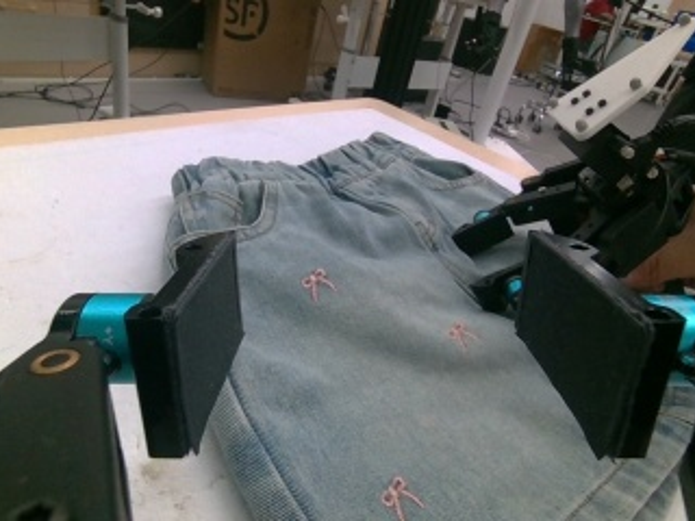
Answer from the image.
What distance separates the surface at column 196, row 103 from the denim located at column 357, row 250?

91.8 inches

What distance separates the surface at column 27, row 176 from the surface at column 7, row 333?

6.0 inches

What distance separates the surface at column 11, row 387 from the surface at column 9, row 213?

10.7 inches

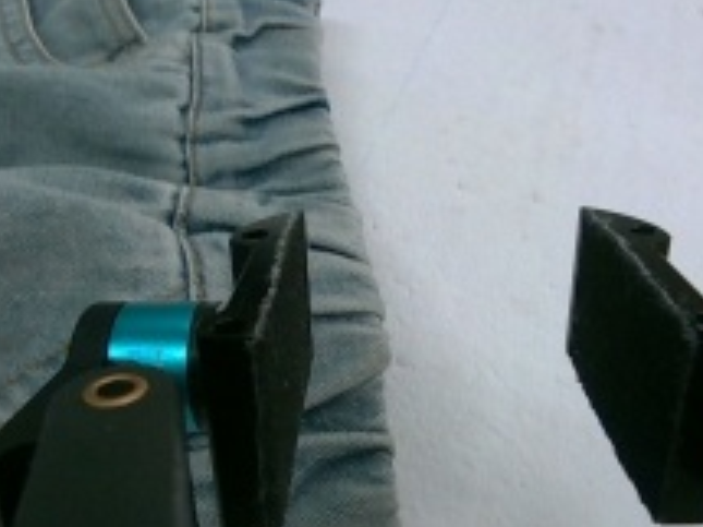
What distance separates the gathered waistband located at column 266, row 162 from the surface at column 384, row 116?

2.2 inches

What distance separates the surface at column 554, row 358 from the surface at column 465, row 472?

1.7 inches

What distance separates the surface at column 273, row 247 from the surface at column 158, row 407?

1.4 inches

